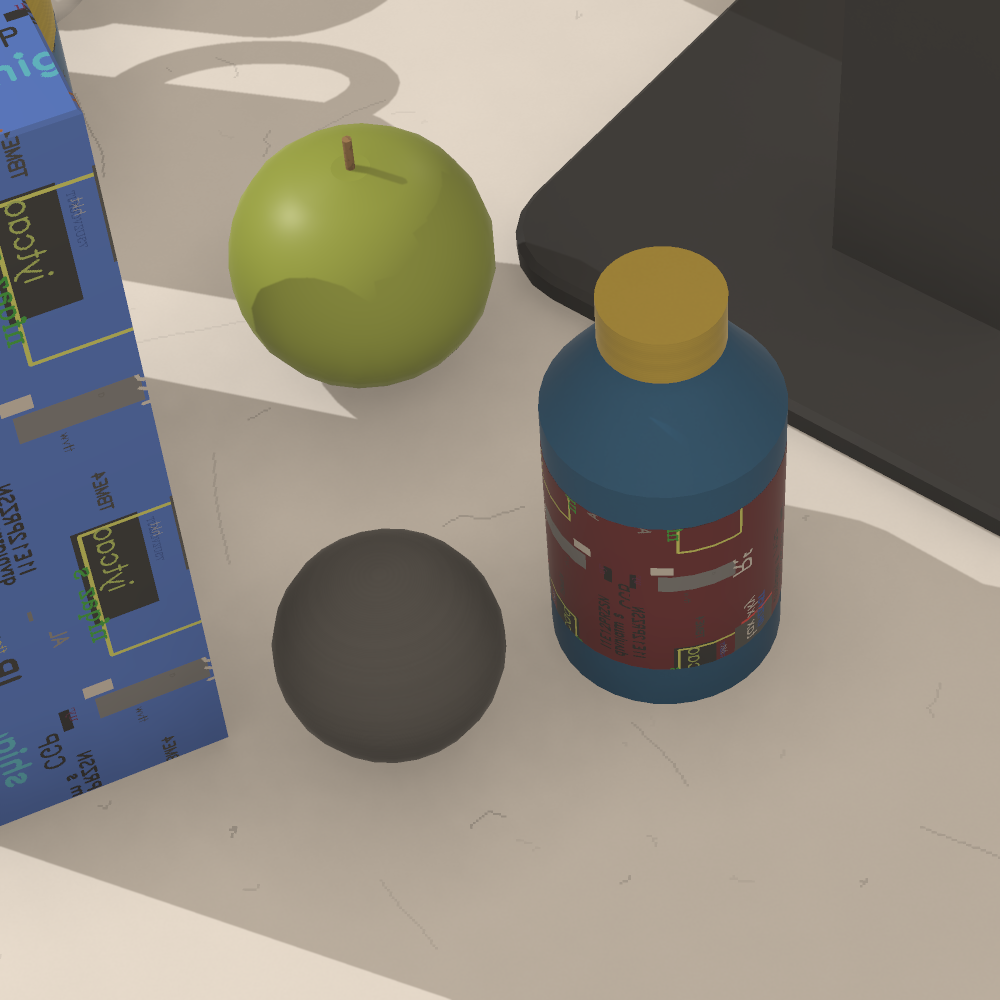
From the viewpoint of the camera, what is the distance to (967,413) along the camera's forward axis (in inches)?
29.15

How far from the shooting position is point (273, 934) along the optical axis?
66.5 centimetres

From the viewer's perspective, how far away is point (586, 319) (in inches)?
30.81

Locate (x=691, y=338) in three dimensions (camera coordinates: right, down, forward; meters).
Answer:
(0.042, -0.036, 0.617)

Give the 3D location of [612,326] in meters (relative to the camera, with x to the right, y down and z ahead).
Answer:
(0.025, -0.038, 0.621)

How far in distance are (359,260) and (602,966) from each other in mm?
193

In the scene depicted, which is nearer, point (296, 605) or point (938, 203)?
point (296, 605)

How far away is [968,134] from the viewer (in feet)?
2.344

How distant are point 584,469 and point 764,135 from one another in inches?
8.04

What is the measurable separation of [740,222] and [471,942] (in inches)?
9.26

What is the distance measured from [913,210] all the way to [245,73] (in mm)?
222

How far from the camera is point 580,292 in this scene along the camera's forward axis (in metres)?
0.776

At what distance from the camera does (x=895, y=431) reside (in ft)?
2.421

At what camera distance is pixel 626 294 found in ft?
2.056

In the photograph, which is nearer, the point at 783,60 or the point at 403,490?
the point at 403,490

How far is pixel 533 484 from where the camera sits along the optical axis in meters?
0.746

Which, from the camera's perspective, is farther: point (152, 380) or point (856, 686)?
point (152, 380)
